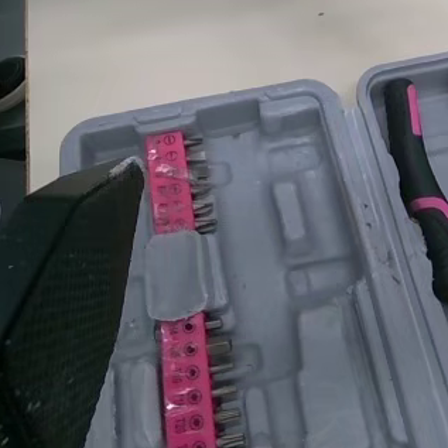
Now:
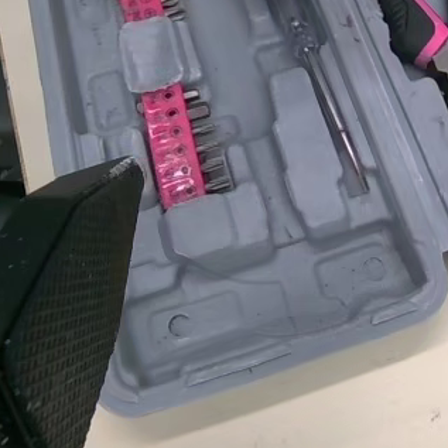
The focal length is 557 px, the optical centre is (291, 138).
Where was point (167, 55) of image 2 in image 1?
[192, 278]
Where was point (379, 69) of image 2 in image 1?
[419, 320]
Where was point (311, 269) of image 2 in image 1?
out of view
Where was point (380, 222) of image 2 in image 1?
out of view
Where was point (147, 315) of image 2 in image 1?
out of view
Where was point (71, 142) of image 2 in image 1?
hidden
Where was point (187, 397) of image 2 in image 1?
out of view
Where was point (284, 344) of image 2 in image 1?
out of view
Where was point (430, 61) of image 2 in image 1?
out of view
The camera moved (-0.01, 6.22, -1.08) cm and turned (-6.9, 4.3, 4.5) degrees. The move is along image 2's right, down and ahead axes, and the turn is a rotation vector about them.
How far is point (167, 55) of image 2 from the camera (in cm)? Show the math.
Match in image 1: (192, 278)
Lens distortion: small
Without the rotation = (192, 278) rotated by (6.9, -4.3, -4.5) degrees = (160, 219)
Disparity in y = 219 − 55 = 164 px
Pixels from centre = 219 − 138 = 81 px
Depth = (focal length × move down − pixels from centre × move ahead) / disparity = (557 × 6.22 − 81 × (-1.08)) / 164 = (3464.54 − (-87.48)) / 164 = 3552.02 / 164 = 21.7 cm
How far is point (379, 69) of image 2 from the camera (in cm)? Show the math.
Match in image 1: (419, 320)
Lens distortion: small
Without the rotation = (419, 320) rotated by (6.9, -4.3, -4.5) degrees = (383, 238)
Disparity in y = 238 − 69 = 169 px
Pixels from centre = 238 − 138 = 100 px
Depth = (focal length × move down − pixels from centre × move ahead) / disparity = (557 × 6.22 − 100 × (-1.08)) / 169 = (3464.54 − (-108)) / 169 = 3572.54 / 169 = 21.1 cm
